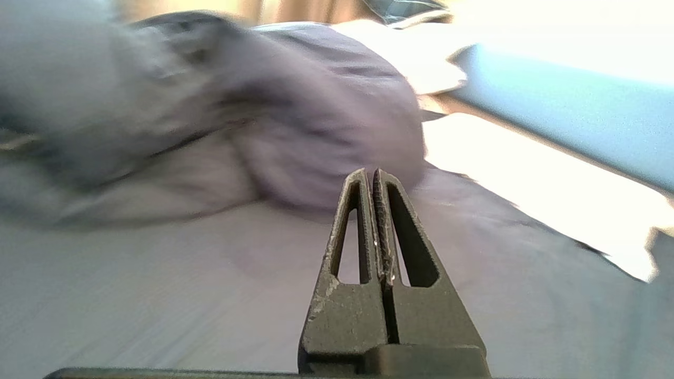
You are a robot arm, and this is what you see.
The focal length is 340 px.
**Need depth of point 455,330 from the camera. Measure in cm.**
I'd say 7 centimeters.

**If I'm looking through this camera, how far away is point 388,330? Measure in cm.**
Somewhere near 7 centimeters.

**does the camera sit more than 3 centimeters from point 377,343
Answer yes or no.**
yes

